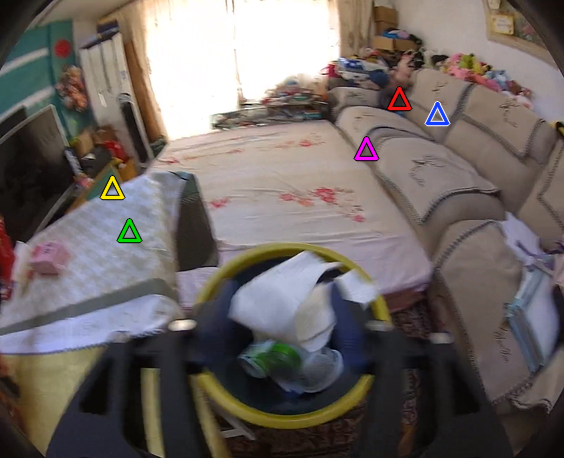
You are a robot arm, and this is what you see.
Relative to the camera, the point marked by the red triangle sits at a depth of 1.455 m.
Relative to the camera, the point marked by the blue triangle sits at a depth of 1.106 m.
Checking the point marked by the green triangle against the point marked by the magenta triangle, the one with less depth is the point marked by the green triangle.
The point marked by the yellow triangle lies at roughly 1.601 m from the camera.
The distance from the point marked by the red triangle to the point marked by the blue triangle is 0.480 m.
